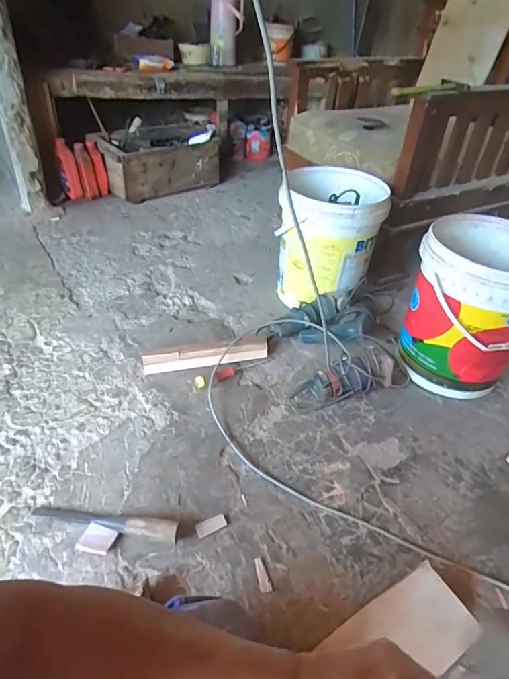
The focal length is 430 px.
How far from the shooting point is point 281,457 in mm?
945

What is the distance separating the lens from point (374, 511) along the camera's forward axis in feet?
2.778

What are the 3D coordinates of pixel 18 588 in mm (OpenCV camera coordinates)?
(-175, 185, 323)

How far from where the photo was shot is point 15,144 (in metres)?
1.535

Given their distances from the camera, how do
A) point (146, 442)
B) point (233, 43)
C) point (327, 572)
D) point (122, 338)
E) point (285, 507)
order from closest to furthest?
point (327, 572) < point (285, 507) < point (146, 442) < point (122, 338) < point (233, 43)

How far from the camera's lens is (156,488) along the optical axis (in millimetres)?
860

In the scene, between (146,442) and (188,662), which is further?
(146,442)

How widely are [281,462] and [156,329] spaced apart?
0.561 m

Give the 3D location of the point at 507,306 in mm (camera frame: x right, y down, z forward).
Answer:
(533, -69, 915)

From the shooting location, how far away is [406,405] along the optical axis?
1.077 m

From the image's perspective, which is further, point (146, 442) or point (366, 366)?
point (366, 366)

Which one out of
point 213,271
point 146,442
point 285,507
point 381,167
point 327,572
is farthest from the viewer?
point 213,271

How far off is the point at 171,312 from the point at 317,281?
1.490ft

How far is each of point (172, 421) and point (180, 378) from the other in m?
0.134

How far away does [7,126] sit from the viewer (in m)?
1.549

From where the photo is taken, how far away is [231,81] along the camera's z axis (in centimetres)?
215.3

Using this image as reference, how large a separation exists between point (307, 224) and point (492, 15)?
3.490 ft

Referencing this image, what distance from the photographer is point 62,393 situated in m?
1.041

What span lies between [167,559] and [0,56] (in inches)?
60.92

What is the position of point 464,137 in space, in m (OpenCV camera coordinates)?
(0.672, -0.647, 1.391)

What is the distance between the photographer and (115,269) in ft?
4.877

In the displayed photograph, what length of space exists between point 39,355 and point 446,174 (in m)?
1.388
